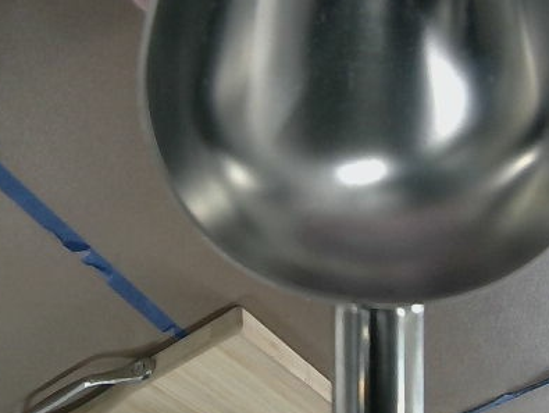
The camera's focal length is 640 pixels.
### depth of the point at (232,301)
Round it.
roughly 36cm

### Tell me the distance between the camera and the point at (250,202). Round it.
roughly 11cm

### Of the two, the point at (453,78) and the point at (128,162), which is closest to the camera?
the point at (453,78)

